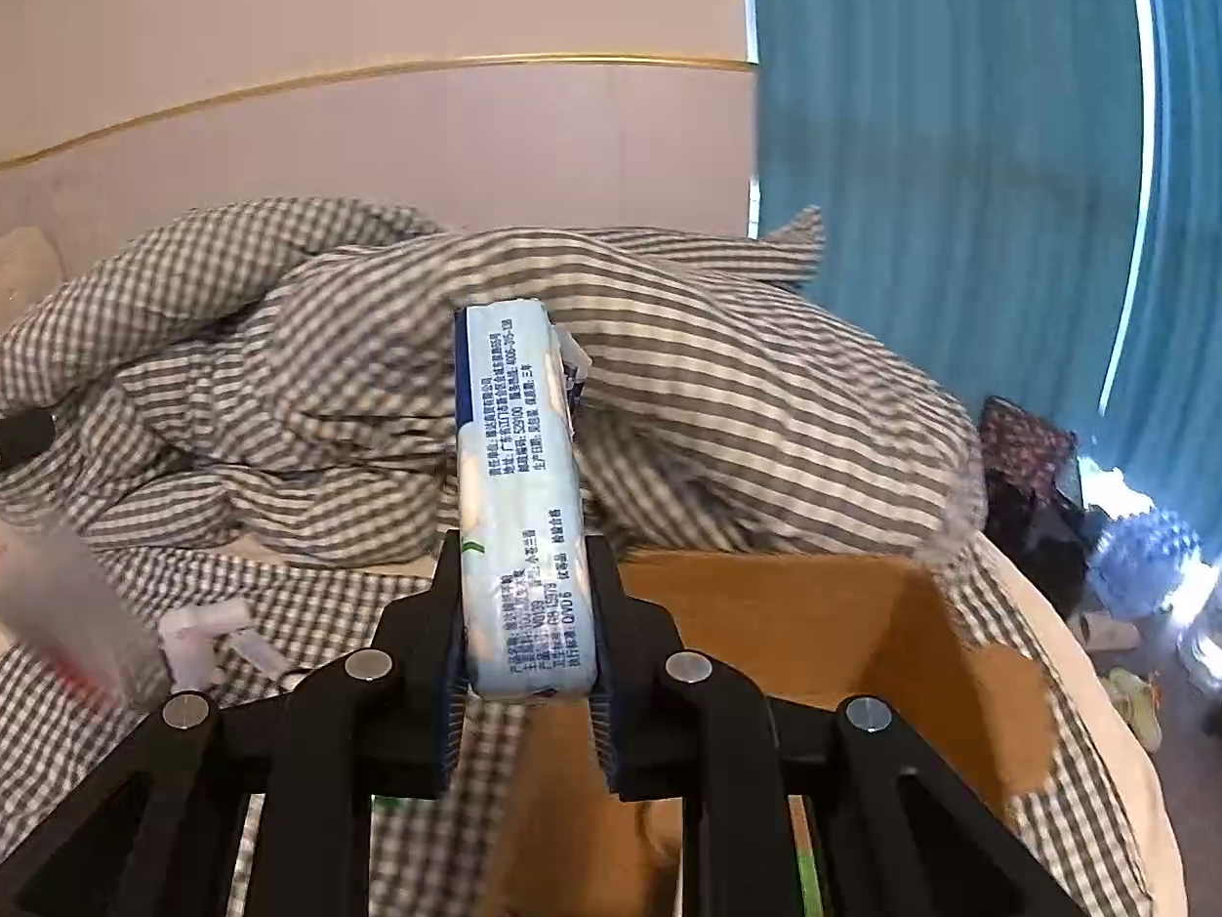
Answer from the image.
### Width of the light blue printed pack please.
Approx. 2.0 centimeters

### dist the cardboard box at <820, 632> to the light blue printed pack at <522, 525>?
Approx. 40.7 centimeters

